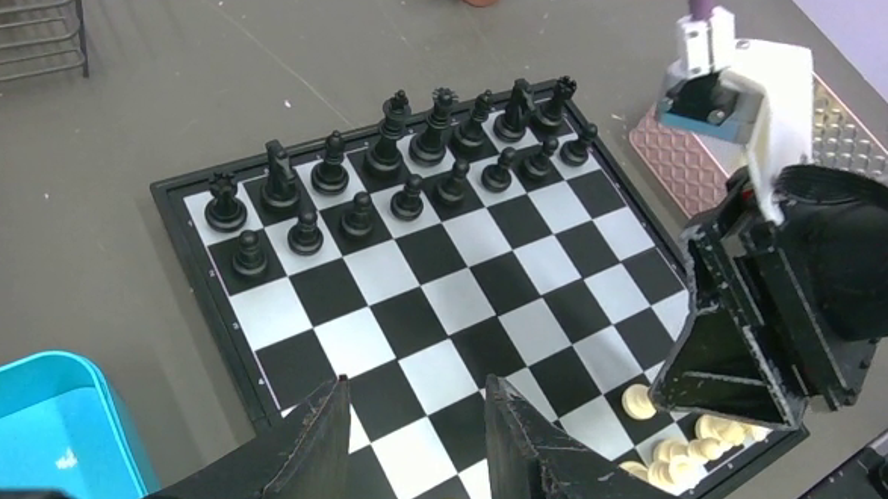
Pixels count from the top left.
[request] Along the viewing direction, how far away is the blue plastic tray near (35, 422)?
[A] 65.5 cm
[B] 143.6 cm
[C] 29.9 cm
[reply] C
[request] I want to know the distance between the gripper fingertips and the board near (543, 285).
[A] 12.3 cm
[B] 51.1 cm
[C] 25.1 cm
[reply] C
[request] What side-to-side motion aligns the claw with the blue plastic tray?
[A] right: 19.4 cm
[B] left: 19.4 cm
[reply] B
